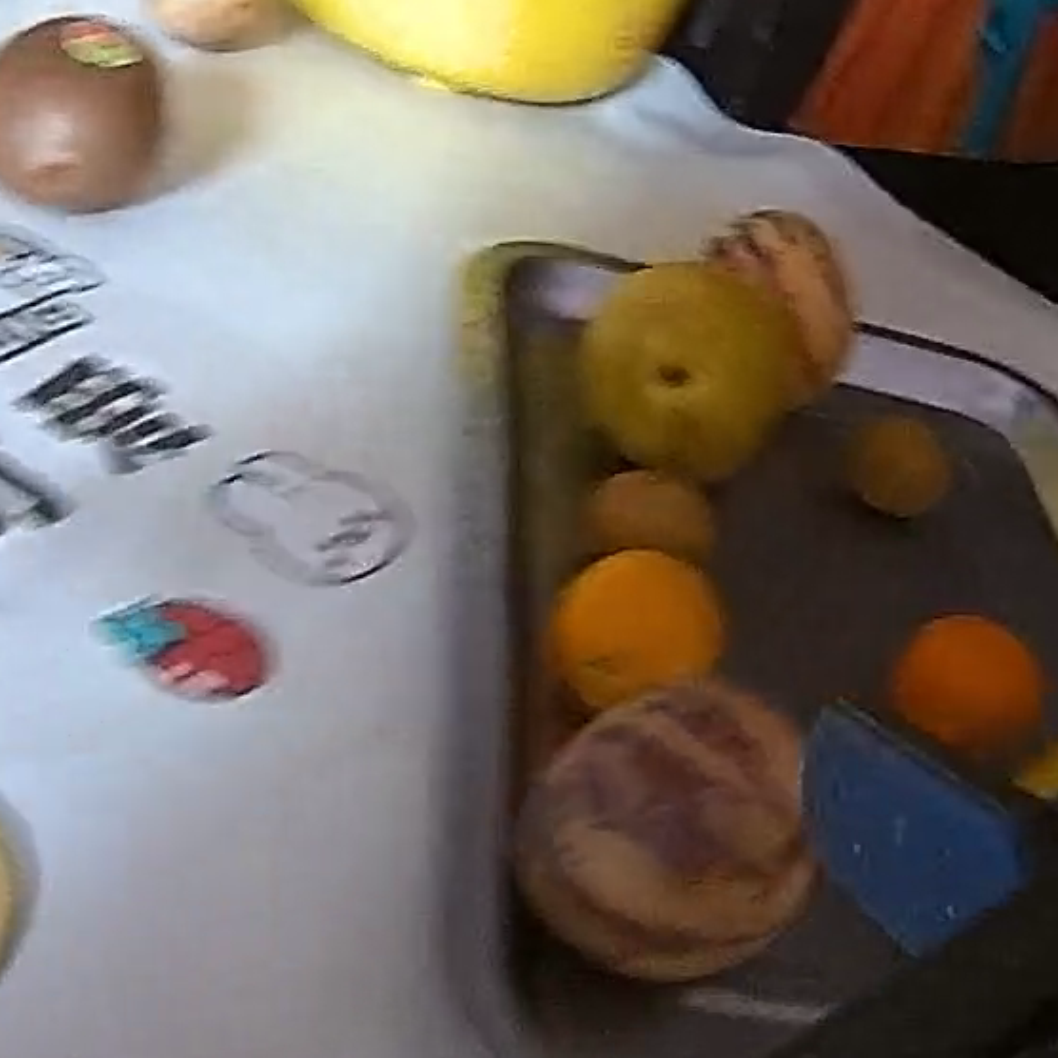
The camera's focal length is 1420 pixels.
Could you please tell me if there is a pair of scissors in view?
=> No, there are no scissors in view.
I need the width of the yellow pear-like fruit at (685, 370). (Unit: centimeters)
=> My estimate is 5.3 cm.
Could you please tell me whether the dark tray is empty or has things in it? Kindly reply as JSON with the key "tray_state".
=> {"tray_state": "has things in it"}
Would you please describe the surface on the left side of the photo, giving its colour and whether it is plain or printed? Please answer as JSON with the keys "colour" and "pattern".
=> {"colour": "white", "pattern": "printed"}
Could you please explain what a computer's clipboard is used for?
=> A clipboard temporarily holds copied or cut data so that it can be pasted elsewhere.
